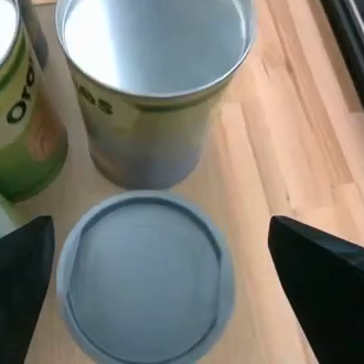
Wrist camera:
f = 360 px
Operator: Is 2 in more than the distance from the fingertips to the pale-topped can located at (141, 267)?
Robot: Yes.
